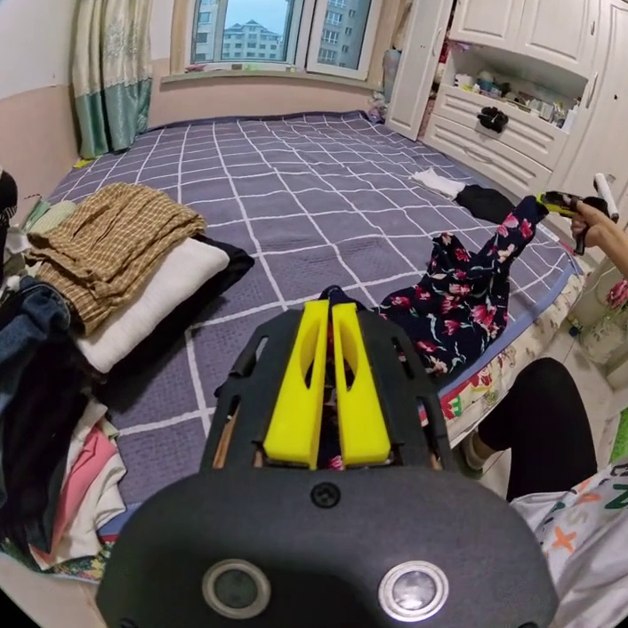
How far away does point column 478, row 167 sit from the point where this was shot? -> 114.2 centimeters.
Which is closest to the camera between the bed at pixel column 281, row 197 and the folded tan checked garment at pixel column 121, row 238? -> The folded tan checked garment.
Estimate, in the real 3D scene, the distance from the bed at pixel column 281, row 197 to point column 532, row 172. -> 131.9 centimeters.
